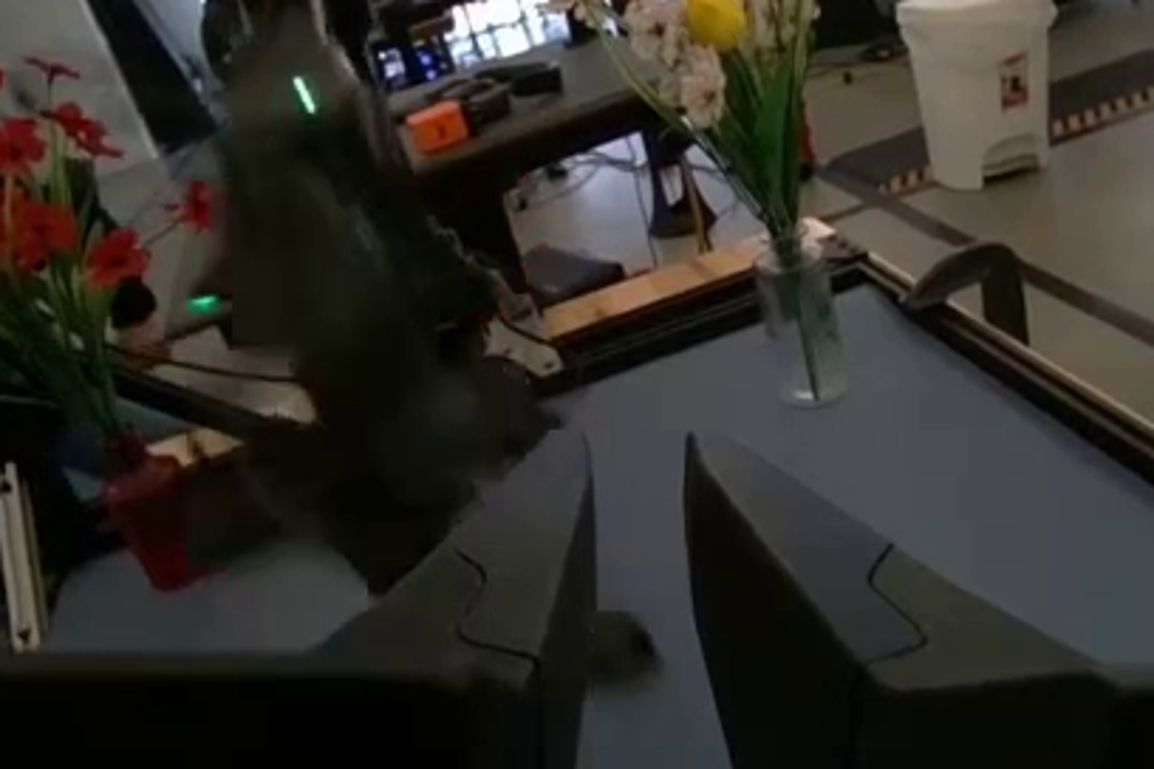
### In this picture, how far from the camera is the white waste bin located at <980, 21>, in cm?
~276.8 cm.

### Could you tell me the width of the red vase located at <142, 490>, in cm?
~5.1 cm.

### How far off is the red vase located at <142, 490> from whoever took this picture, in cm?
~67.7 cm.

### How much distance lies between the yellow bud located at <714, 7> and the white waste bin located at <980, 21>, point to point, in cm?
~264.7 cm.

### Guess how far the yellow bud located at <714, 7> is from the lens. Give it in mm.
~517 mm.

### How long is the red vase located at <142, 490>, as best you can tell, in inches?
~4.8 in.

